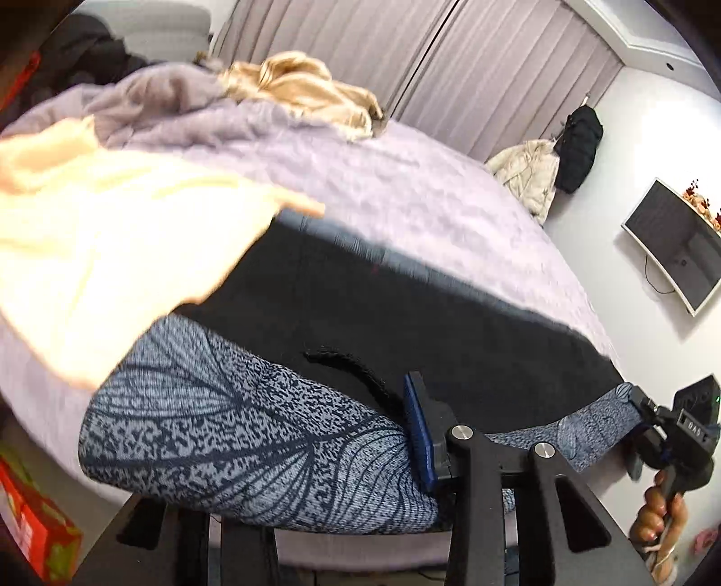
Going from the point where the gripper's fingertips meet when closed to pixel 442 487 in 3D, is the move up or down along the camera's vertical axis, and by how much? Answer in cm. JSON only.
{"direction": "down", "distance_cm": 1.8}

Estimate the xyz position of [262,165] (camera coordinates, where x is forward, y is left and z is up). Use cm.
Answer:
(41.3, 17.1, 24.5)

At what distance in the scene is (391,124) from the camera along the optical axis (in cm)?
116.3

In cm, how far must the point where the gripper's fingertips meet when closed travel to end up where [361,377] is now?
7.3

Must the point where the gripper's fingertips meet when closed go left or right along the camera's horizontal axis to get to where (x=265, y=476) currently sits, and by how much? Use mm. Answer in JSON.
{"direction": "left", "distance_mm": 23}

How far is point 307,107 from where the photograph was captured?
0.70m

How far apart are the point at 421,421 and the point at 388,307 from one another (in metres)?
0.19

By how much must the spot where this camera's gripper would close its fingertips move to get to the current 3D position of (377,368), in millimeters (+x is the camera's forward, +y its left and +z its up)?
(90, -12, -15)

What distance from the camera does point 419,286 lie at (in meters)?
0.31

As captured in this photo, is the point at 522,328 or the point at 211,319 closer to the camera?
the point at 211,319

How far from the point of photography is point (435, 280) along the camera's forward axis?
1.094 ft

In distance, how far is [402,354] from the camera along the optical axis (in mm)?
242

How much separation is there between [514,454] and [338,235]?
0.913 ft

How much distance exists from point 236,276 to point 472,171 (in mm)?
1253

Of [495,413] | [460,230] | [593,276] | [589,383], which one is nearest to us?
[495,413]

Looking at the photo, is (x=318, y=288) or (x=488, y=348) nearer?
(x=318, y=288)

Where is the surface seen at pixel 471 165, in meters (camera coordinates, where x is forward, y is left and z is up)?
(1.242, -0.569, 0.744)

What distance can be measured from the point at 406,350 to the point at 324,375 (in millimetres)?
88

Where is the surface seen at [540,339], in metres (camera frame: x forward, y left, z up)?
(0.360, -0.270, -0.048)

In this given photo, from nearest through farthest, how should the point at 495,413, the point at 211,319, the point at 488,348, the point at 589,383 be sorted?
the point at 211,319, the point at 495,413, the point at 488,348, the point at 589,383

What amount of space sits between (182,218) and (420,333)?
0.952 ft

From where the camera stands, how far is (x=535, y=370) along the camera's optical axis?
309mm

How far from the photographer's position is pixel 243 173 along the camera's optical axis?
1.225ft

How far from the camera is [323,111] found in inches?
27.96

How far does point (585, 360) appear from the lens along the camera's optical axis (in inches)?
15.25

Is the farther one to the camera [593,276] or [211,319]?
[593,276]

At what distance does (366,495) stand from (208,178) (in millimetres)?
393
